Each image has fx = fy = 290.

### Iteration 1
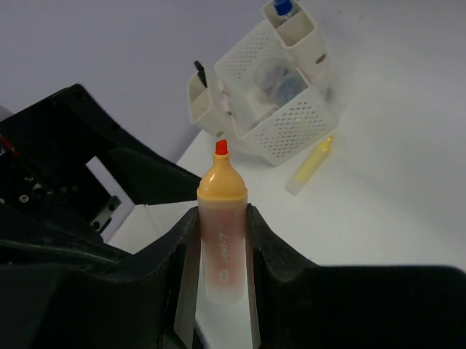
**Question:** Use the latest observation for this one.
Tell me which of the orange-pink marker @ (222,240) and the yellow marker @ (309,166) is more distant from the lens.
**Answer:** The yellow marker


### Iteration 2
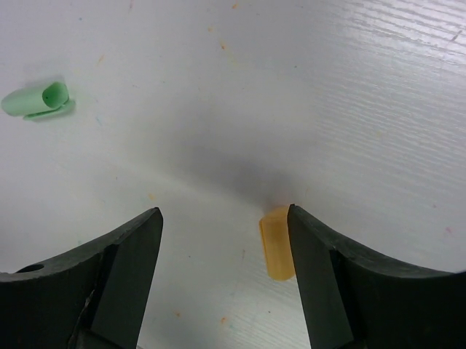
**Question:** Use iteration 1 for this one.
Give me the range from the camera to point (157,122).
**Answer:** 24.0 in

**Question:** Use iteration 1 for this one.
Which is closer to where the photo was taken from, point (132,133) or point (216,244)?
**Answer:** Point (216,244)

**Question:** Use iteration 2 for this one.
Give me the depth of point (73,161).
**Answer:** 8.4 in

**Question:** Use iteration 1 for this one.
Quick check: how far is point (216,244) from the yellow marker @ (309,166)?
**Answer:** 12.1 in

